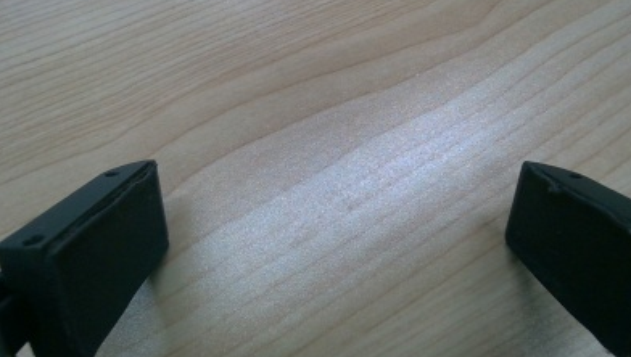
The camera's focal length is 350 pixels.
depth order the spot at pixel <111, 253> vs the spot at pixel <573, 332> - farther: The spot at pixel <573, 332>
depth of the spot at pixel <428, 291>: 9.3 cm
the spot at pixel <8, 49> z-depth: 12.2 cm
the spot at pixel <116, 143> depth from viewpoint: 10.9 cm
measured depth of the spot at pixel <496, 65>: 12.2 cm
